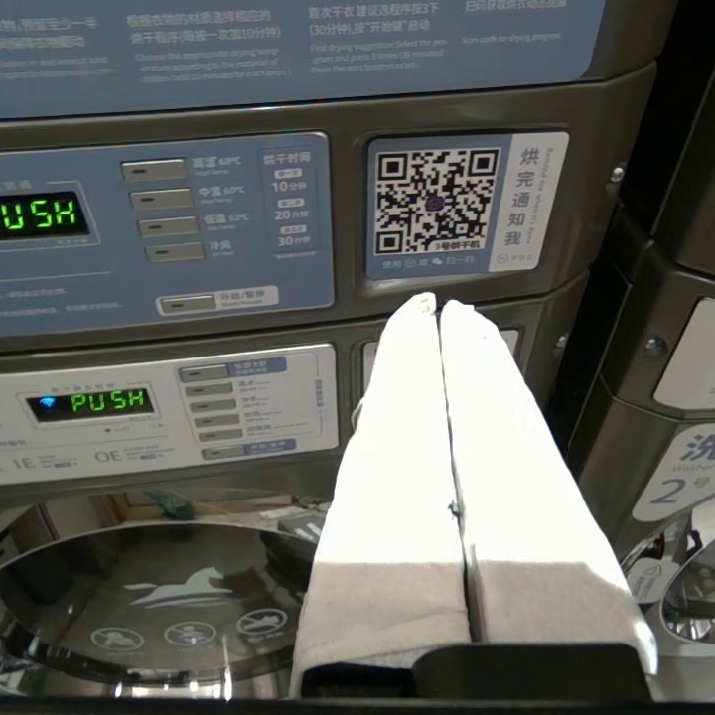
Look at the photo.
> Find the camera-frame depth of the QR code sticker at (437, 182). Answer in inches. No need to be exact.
Around 13in.
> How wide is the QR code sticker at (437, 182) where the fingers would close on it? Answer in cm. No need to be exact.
6cm wide.
